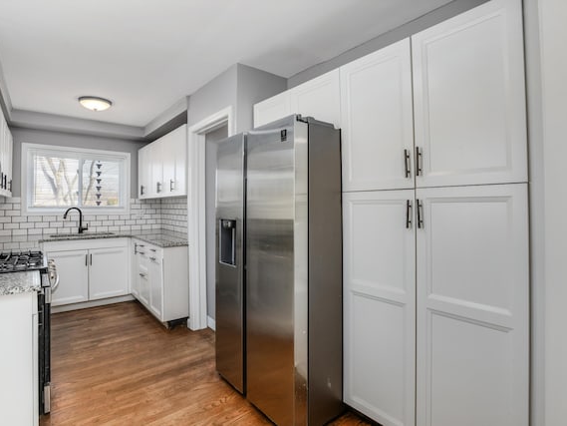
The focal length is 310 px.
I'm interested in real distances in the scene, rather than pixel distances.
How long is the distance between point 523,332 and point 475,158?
2.37 ft

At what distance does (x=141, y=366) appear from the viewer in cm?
257

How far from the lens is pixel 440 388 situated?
4.84ft

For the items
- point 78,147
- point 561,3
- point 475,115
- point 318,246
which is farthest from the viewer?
point 78,147

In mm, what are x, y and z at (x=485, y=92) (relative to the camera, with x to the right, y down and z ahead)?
(851, -507, 1315)

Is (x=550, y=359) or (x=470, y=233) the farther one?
(x=470, y=233)

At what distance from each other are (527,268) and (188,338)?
2900 millimetres

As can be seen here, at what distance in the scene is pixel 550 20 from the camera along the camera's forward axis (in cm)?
111

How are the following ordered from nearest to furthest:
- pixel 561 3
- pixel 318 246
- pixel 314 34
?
1. pixel 561 3
2. pixel 318 246
3. pixel 314 34

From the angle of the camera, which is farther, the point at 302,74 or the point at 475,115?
the point at 302,74

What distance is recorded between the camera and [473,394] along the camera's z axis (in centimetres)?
137

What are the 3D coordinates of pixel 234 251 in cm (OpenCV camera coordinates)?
(-33, 27, 214)

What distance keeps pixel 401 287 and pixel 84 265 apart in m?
3.92

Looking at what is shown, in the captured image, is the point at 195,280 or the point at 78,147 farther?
the point at 78,147

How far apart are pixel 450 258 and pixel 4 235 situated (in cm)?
493

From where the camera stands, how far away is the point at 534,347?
122 centimetres

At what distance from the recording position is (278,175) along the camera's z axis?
1.78 m

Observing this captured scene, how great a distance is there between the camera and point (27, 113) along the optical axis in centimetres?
377

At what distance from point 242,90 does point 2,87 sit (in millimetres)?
2222

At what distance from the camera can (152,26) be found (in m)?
2.08

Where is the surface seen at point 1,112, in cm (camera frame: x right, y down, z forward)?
(-253, -90, 279)

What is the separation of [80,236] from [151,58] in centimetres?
257

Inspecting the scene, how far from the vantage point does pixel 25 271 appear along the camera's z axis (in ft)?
6.17
